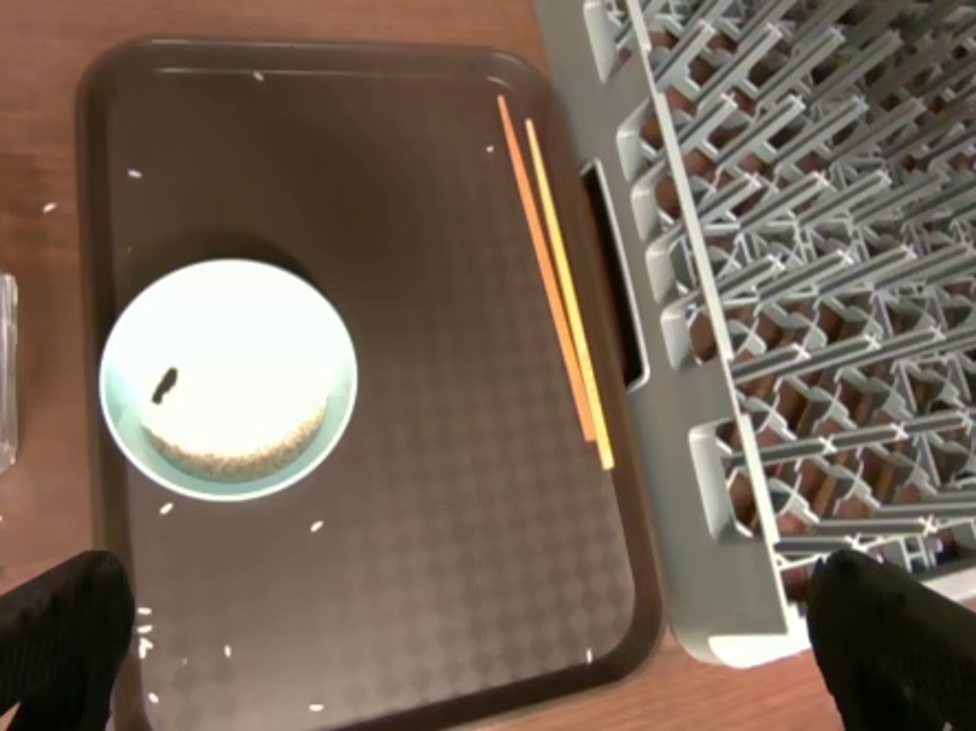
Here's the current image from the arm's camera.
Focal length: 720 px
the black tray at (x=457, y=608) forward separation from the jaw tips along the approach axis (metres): 0.219
